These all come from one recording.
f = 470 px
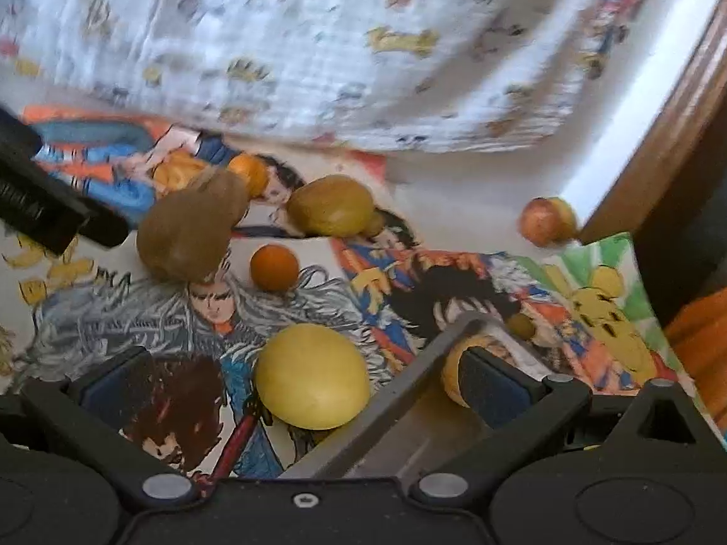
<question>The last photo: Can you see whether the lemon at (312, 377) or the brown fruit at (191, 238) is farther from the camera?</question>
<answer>brown fruit</answer>
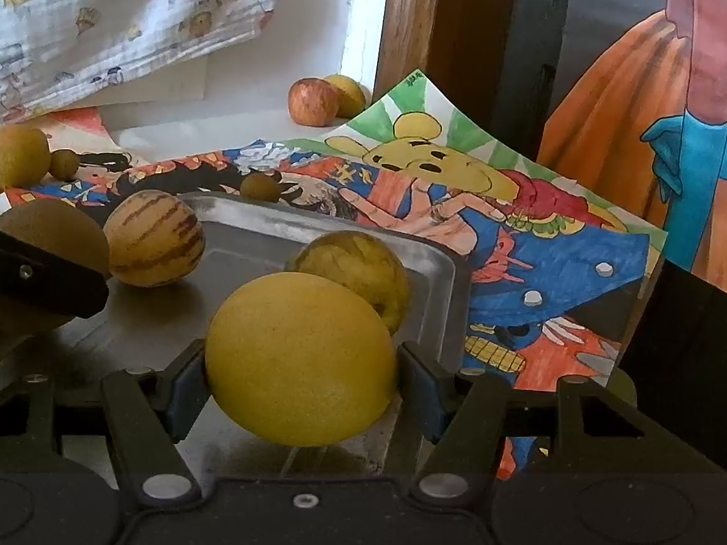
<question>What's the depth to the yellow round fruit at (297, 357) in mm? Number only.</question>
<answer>114</answer>
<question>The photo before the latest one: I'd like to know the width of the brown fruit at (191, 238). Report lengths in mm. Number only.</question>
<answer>54</answer>
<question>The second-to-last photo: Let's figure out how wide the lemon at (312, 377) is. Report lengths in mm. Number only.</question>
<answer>56</answer>
